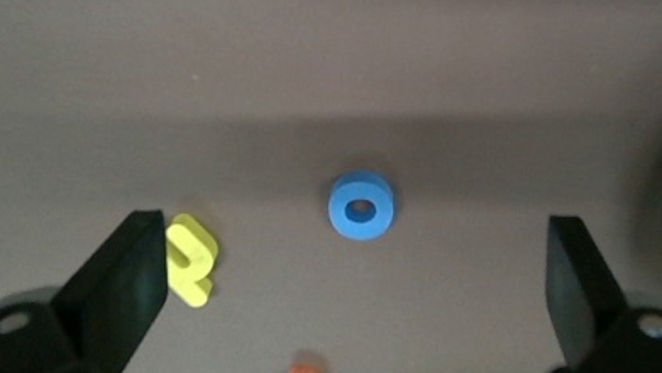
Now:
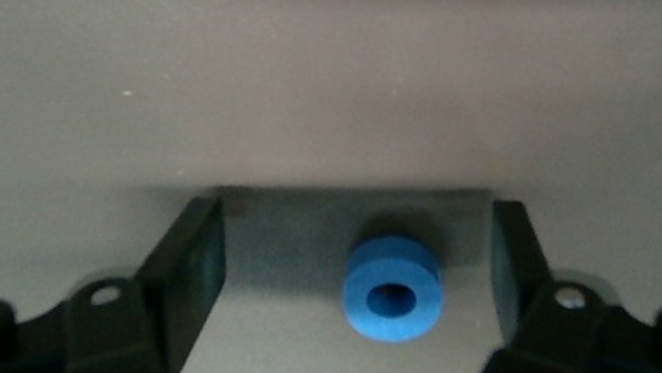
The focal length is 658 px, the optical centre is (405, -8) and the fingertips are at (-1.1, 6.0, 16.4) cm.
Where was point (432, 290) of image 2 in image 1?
[387, 205]
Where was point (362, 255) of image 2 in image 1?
[343, 180]
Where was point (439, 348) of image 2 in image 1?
[392, 248]
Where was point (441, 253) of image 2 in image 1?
[394, 180]
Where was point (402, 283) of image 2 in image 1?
[368, 200]
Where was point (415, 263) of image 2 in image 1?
[377, 186]
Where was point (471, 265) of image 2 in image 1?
[416, 190]
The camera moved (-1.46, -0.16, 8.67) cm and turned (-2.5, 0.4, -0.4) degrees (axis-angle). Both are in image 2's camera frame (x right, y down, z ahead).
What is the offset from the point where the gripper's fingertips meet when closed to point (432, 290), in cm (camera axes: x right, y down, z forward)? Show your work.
Match in image 1: (387, 205)
Lens distortion: small
Corrected for the turn = (387, 205) rotated by (2.5, -0.4, 0.4) degrees = (381, 174)
Parallax in y = 174 − 290 = -116 px
Pixels from centre = 174 − (-8) = 182 px
Depth = (focal length × move down − pixels from centre × move ahead) / parallax = (658 × (-0.16) − 182 × 8.67) / (-116) = (-105.28 − 1577.94) / (-116) = -1683.22 / (-116) = 14.5 cm
Right of the camera = (x − centre x) × depth / focal length = (432 − 405) × 14.5 / 658 = 0.6 cm
Down from the camera = (y − centre y) × depth / focal length = (290 − (-8)) × 14.5 / 658 = 6.6 cm
Offset = (right, down, depth) − fingertips = (0.6, 6.6, 14.5) − (-1.1, 6.0, 16.4) = (1.7, 0.6, -1.9) cm
Between the fingers? yes
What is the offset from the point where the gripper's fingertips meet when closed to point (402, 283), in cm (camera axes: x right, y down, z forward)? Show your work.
Match in image 1: (368, 200)
Lens distortion: small
Corrected for the turn = (368, 200) rotated by (2.5, -0.4, 0.4) degrees = (363, 169)
Parallax in y = 169 − 283 = -114 px
Pixels from centre = 169 − (-8) = 177 px
Depth = (focal length × move down − pixels from centre × move ahead) / parallax = (658 × (-0.16) − 177 × 8.67) / (-114) = (-105.28 − 1534.59) / (-114) = -1639.87 / (-114) = 14.4 cm
Right of the camera = (x − centre x) × depth / focal length = (402 − 405) × 14.4 / 658 = -0.1 cm
Down from the camera = (y − centre y) × depth / focal length = (283 − (-8)) × 14.4 / 658 = 6.4 cm
Offset = (right, down, depth) − fingertips = (-0.1, 6.4, 14.4) − (-1.1, 6.0, 16.4) = (1.0, 0.4, -2.0) cm
Between the fingers? yes
